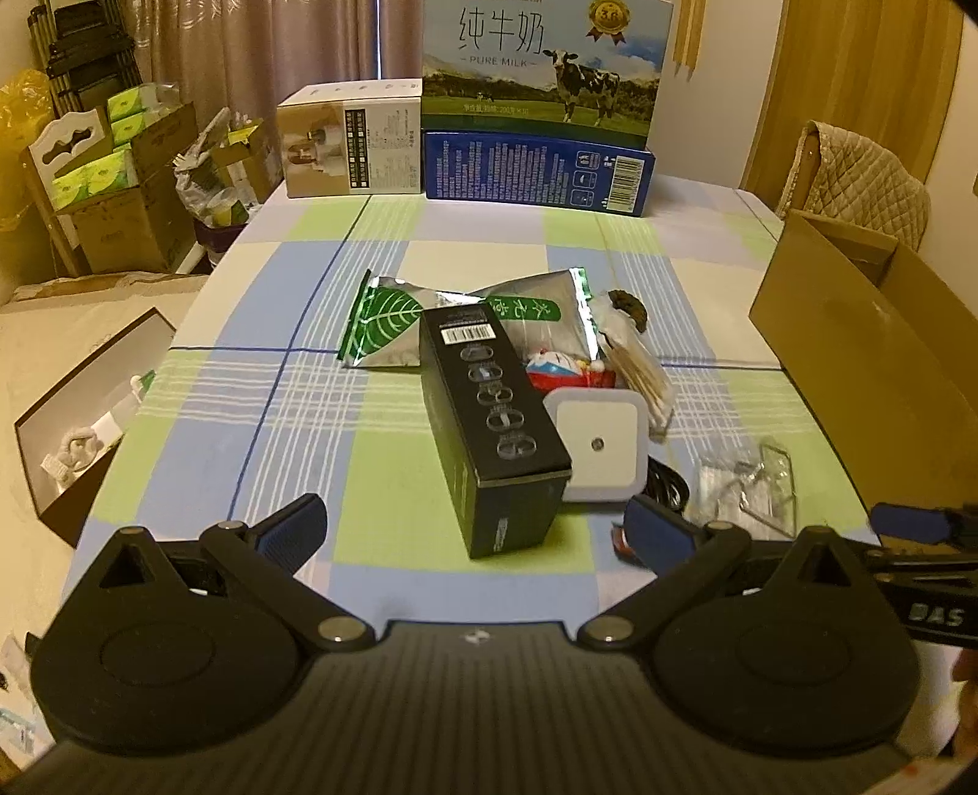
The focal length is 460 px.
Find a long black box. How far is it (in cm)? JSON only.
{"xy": [504, 457], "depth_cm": 19.6}
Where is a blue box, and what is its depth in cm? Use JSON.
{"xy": [474, 167], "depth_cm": 50.5}
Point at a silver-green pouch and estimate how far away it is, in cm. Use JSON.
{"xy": [544, 313], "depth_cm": 32.9}
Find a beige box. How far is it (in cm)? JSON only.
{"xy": [348, 139], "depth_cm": 48.2}
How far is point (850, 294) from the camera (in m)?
0.263
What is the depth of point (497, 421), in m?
0.210
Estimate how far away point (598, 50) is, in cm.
39.0
